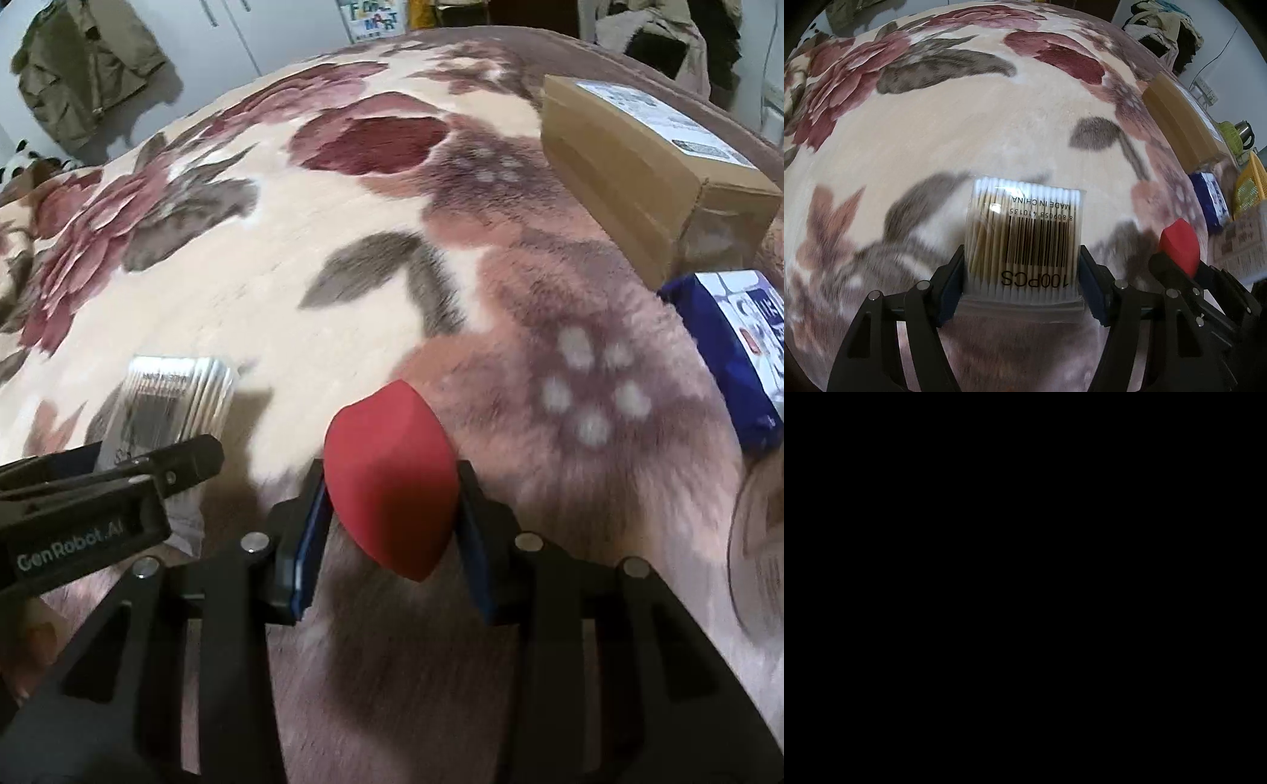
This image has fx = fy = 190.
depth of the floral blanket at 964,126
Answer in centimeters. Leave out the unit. 17.5
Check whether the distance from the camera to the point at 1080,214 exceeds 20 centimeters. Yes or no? no
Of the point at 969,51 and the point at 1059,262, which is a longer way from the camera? point at 969,51
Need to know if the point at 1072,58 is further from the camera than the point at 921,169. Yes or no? yes
